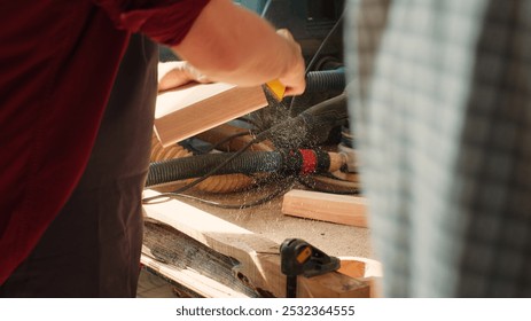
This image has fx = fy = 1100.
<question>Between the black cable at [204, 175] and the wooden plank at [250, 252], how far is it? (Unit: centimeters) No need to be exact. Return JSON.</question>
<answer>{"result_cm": 57}</answer>
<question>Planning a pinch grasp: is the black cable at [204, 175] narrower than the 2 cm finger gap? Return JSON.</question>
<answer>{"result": true}</answer>
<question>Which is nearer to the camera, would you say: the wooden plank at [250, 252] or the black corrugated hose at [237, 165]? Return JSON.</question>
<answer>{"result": "wooden plank"}</answer>
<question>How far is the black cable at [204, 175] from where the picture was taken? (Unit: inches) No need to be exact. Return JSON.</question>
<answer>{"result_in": 91}</answer>
